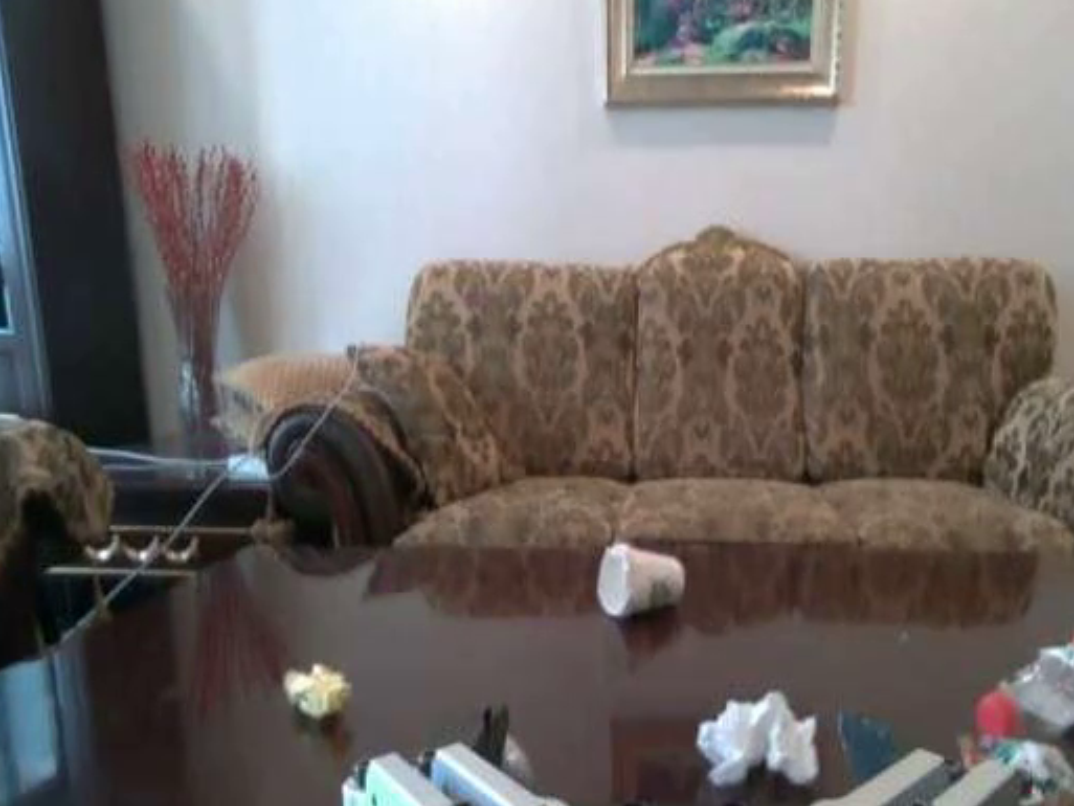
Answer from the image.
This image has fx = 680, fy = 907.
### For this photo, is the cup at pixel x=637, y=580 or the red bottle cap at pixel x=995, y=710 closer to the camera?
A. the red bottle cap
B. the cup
A.

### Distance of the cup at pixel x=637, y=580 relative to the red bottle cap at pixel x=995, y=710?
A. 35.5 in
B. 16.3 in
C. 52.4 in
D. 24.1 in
B.

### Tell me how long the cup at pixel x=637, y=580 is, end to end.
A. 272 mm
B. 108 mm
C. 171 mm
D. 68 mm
B.

